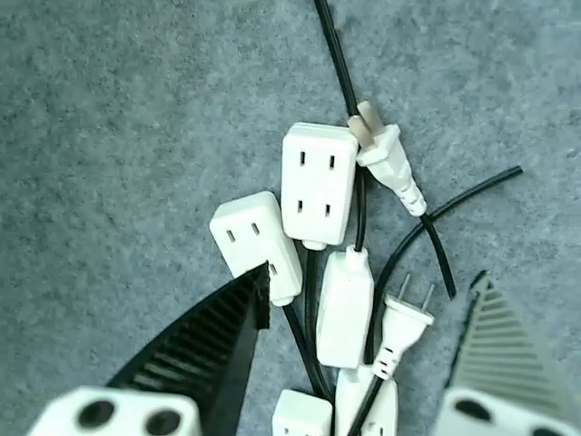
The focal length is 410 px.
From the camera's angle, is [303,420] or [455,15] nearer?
[455,15]

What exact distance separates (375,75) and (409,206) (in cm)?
5.8

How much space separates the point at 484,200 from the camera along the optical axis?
0.19 metres

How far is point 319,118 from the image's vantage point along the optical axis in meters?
0.18

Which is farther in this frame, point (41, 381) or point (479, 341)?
point (41, 381)

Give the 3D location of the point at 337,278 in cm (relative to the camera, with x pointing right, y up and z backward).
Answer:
(2.1, -2.7, -18.3)

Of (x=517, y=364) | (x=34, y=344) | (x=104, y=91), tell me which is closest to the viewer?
(x=517, y=364)

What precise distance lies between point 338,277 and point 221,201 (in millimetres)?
66

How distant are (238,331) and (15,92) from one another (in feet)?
0.55

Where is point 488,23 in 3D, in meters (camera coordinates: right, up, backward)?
(0.078, 0.077, -0.161)

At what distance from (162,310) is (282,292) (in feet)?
0.24

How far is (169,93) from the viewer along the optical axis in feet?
0.60

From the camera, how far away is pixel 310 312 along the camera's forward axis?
213 millimetres

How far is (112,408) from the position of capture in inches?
2.88

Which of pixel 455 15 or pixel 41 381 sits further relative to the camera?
pixel 41 381

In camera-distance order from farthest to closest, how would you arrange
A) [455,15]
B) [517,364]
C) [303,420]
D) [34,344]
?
[34,344]
[303,420]
[455,15]
[517,364]

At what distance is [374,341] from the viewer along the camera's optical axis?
0.21m

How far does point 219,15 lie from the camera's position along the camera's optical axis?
169 millimetres

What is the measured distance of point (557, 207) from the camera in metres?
0.19

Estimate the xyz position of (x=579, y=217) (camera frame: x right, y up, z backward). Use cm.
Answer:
(13.1, 0.0, -18.6)

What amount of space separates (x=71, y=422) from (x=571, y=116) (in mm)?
200

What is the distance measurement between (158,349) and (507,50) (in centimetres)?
16.8

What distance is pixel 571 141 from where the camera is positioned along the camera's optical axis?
0.574 feet
